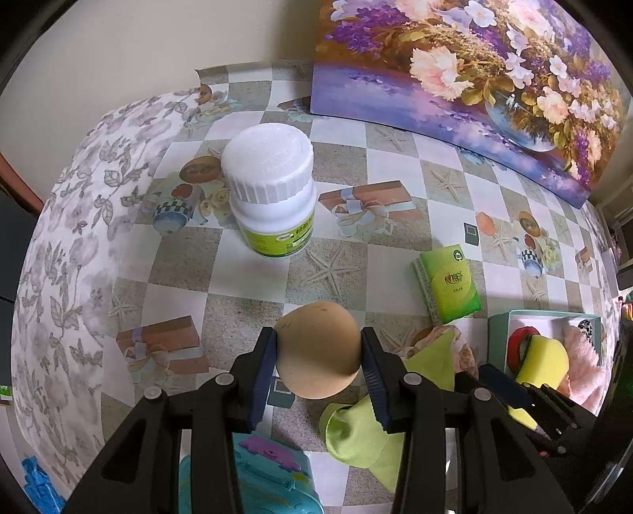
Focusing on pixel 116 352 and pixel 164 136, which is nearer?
pixel 116 352

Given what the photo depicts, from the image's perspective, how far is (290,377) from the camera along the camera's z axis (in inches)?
4.40

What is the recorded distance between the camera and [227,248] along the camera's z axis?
0.681 ft

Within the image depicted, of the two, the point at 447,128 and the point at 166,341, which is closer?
the point at 166,341

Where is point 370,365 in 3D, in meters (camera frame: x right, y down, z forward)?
(0.024, 0.040, 0.097)

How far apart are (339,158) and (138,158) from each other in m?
0.27

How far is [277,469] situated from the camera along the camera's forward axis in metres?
0.11

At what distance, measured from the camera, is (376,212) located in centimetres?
22.6

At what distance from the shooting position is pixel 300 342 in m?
0.11

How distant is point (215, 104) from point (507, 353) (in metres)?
0.49

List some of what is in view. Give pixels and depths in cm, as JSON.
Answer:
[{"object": "tan egg-shaped soft ball", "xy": [319, 340], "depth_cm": 10.9}]

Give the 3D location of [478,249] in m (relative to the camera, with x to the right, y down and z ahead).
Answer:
(0.178, -0.024, 0.221)

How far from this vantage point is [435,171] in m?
0.25

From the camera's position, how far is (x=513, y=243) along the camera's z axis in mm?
227

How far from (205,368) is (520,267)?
355 millimetres

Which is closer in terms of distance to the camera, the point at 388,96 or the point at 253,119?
the point at 388,96

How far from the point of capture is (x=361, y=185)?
0.23 meters

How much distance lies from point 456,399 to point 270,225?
0.13 metres
